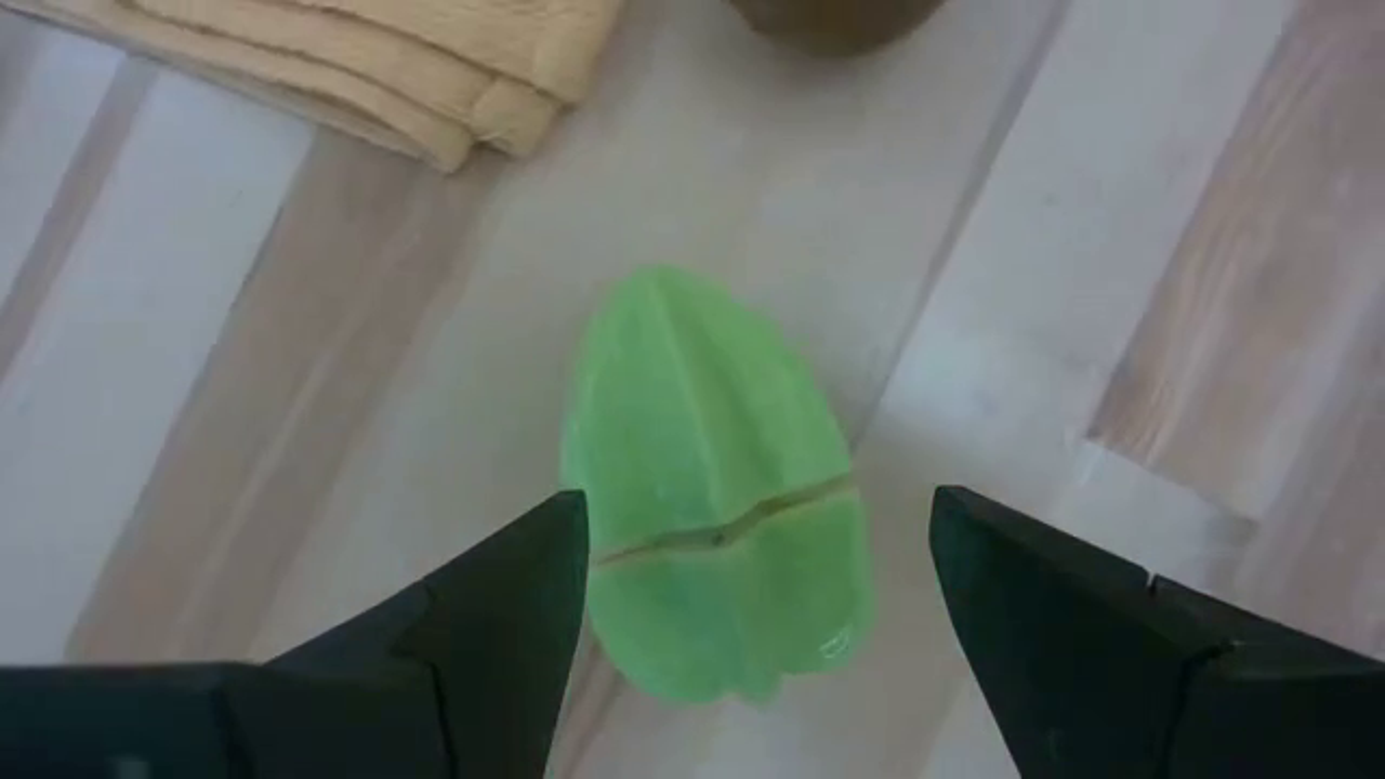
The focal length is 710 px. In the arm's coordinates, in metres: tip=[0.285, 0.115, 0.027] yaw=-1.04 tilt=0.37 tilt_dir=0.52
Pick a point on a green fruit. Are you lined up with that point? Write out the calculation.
Green fruit: pixel (715, 520)
Where the gripper would land: (761, 512)
Offset right in the picture ≈ -0.008 m
Offset up in the picture ≈ -0.001 m
Picture right, in the arm's axes = (cos(yaw), sin(yaw)) = (cos(-1.04), sin(-1.04)) = (0.506, -0.862)
Picture up, in the arm's axes = (-sin(yaw), cos(yaw)) = (0.862, 0.506)
Move = offset right × picture right + offset up × picture up = -0.008 × (0.506, -0.862) + (-0.001) × (0.862, 0.506) = (-0.005, 0.006) m
Goal = tip + move = (0.285, 0.115) + (-0.005, 0.006) = (0.280, 0.121) m
Length of the move = √((-0.005)² + 0.006²) = 0.008 m
Lined up (within 0.02 m)? 0.008 < 0.02, so yes
